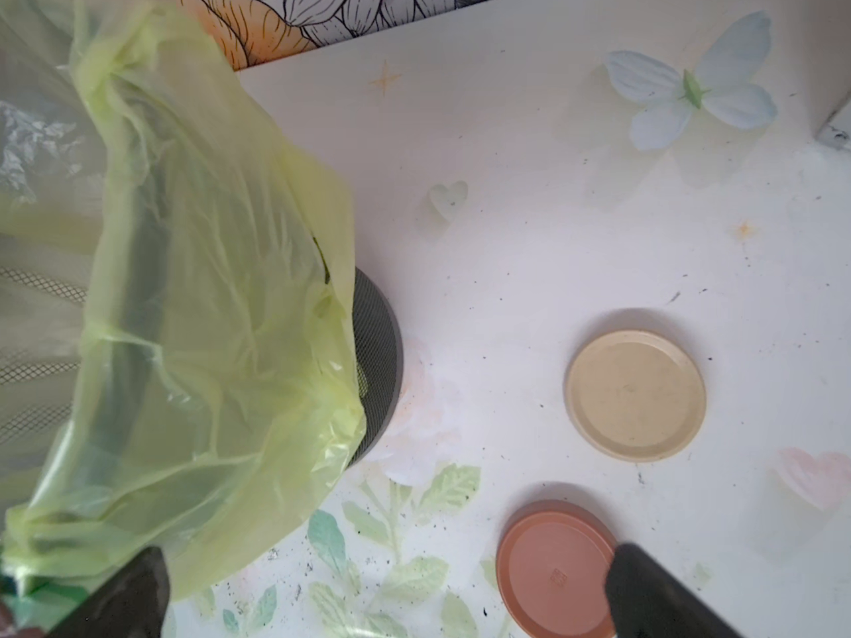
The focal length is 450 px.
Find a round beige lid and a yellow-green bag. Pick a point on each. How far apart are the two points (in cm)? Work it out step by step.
Round beige lid: pixel (635, 384), depth ~ 29.3 cm
Yellow-green bag: pixel (56, 136), depth ~ 21.3 cm
Offset in the image plane ~ 34.4 cm
Depth offset = 29.3 - 21.3 = 8.0 cm
Straight-line distance = sqrt(offset in the image plane**2 + depth offset**2) = sqrt(34.4**2 + 8.0**2) = 35.3 cm
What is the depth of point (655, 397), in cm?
28.8
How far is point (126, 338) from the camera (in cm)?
11.1
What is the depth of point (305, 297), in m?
0.170
